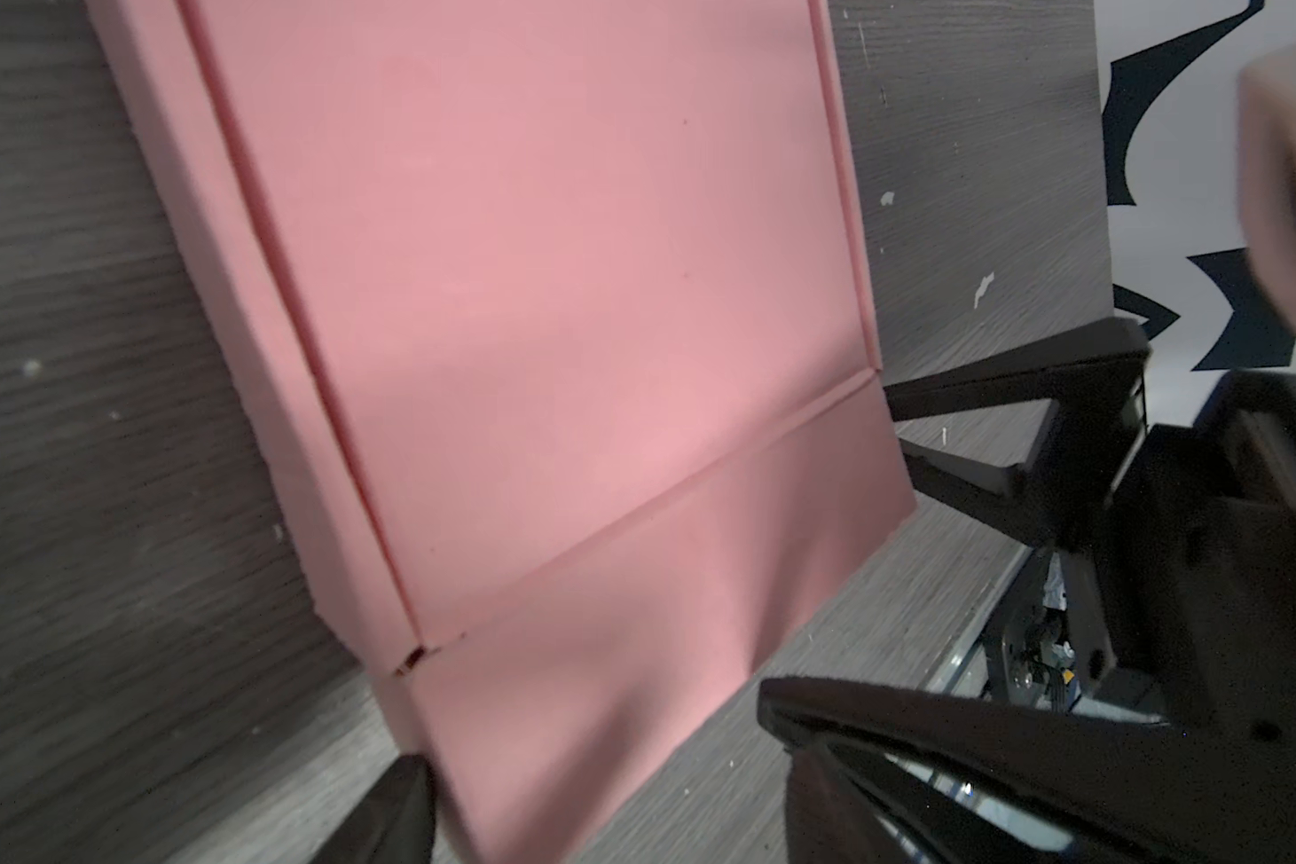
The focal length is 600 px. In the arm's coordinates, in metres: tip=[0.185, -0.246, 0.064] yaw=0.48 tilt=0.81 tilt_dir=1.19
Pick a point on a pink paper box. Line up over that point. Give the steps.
Pink paper box: pixel (503, 169)
Going straight down, the gripper lands at: (569, 774)
Error right in the picture ≈ -0.012 m
Error up in the picture ≈ 0.094 m
Picture right, in the arm's axes = (cos(yaw), sin(yaw)) = (cos(0.48), sin(0.48)) = (0.887, 0.462)
Picture up, in the arm's axes = (-sin(yaw), cos(yaw)) = (-0.462, 0.887)
Move = error right · picture right + error up · picture up = -0.012 · (0.887, 0.462) + 0.094 · (-0.462, 0.887) = (-0.054, 0.078) m
New position = tip + move = (0.185, -0.246) + (-0.054, 0.078) = (0.131, -0.168) m
Length of the move = √((-0.054)² + 0.078²) = 0.095 m
Lined up before moving (within 0.02 m)? 0.095 ≥ 0.02, so no
